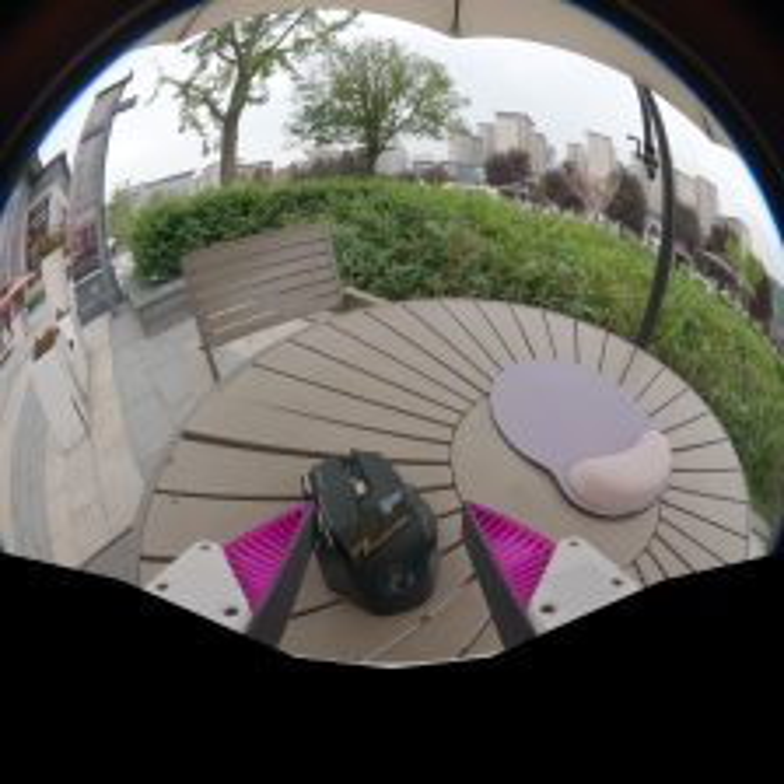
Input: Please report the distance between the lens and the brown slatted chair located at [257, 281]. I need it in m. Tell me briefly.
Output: About 0.800 metres from the camera.
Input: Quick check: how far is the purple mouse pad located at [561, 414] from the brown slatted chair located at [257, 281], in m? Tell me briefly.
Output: Approximately 0.844 metres.
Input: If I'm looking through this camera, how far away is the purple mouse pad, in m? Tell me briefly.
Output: Depth: 0.302 metres.
